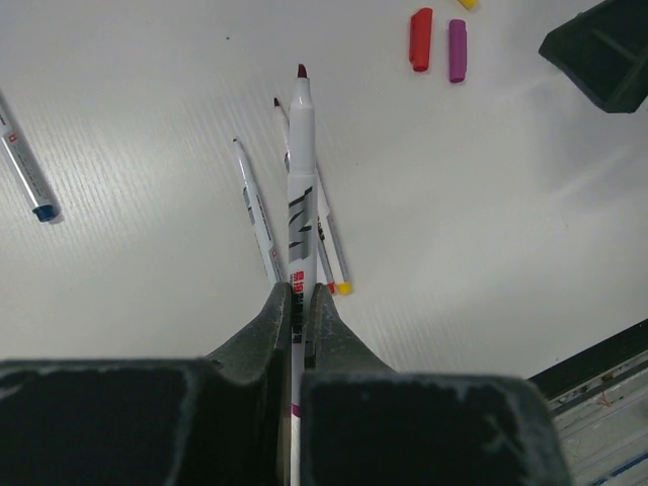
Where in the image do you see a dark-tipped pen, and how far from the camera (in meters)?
(302, 192), 0.127 meters

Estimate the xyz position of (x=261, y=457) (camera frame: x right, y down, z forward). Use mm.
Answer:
(-10, 35, 65)

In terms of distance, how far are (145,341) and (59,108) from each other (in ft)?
0.506

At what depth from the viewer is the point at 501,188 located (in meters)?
0.292

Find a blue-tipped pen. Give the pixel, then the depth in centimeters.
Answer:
(25, 172), 23.1 centimeters

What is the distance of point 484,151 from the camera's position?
0.952 ft

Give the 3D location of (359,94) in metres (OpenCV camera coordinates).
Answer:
(0.026, -0.105, 0.275)

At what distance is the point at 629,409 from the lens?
30.7 cm

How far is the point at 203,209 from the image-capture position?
25.6 cm

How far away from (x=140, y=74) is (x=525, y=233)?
0.290m

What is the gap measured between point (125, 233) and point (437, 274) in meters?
0.211

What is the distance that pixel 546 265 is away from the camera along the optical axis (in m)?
0.298

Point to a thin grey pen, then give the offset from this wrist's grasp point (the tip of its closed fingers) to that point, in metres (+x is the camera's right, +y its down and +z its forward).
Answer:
(258, 228), offset (-0.043, -0.030, 0.107)

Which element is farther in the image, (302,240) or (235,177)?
(235,177)

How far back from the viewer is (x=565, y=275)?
30.1 cm

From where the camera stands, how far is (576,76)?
219 mm

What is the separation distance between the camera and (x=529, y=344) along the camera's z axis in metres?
0.295

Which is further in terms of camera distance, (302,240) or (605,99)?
(605,99)

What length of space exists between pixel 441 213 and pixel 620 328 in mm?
174

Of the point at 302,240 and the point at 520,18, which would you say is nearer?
the point at 302,240
